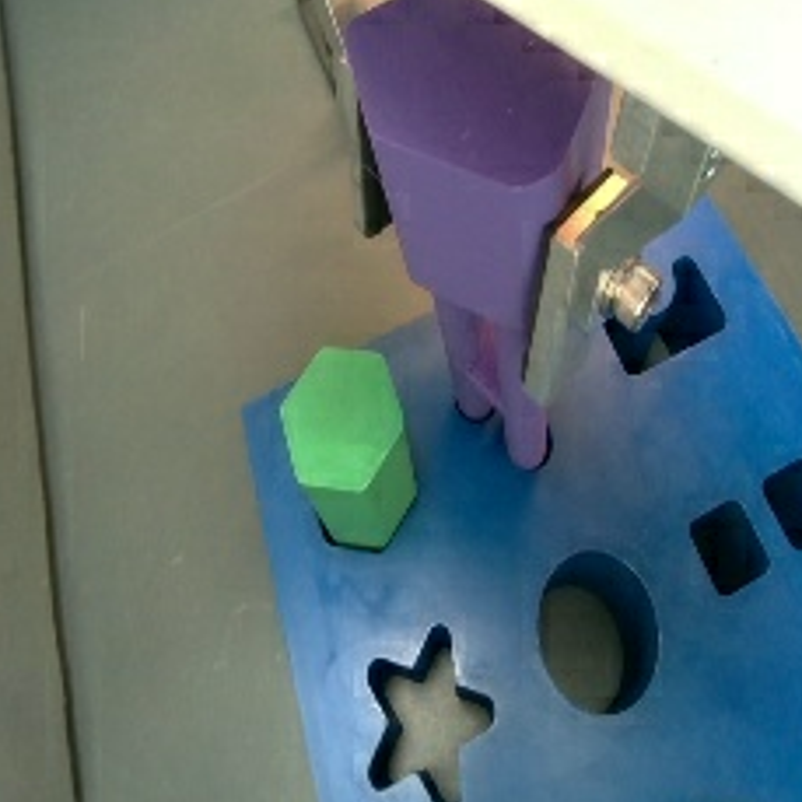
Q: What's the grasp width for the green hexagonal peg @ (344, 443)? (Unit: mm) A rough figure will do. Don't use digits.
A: Thirty-six millimetres.
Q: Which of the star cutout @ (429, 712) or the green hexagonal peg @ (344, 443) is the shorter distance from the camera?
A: The green hexagonal peg.
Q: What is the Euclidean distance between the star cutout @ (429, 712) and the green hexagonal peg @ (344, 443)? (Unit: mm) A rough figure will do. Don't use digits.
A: One hundred fifteen millimetres.
